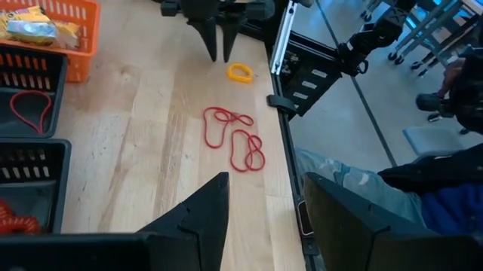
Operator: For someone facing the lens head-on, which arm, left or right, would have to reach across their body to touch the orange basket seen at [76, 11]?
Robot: left
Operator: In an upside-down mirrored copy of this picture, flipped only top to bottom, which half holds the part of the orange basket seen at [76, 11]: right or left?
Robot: left
